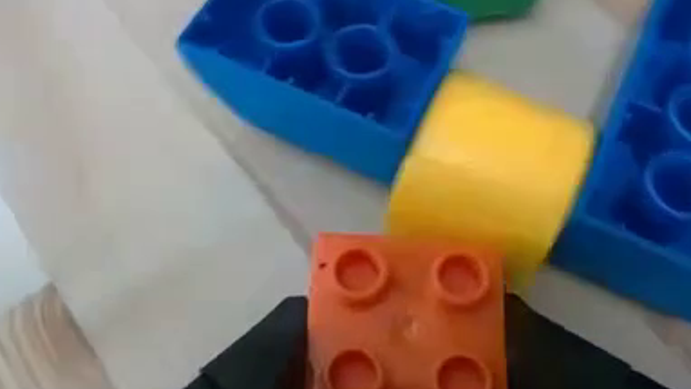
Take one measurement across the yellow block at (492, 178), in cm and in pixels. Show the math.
Physical size ≈ 2.9 cm
Edge pixels: (413, 143), (568, 212)
Size in pixels = sqrt((568 - 413)^2 + (212 - 143)^2) = 170 px
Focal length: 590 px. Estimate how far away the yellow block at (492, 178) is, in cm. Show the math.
Depth = focal length * physical size / size in pixels = 590 * 2.9 / 170 = 10.1 cm
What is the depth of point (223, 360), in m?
0.078
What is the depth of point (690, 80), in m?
0.107
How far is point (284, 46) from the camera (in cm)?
11.0
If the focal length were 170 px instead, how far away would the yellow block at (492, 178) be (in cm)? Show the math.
Depth = focal length * physical size / size in pixels = 170 * 2.9 / 170 = 2.9 cm
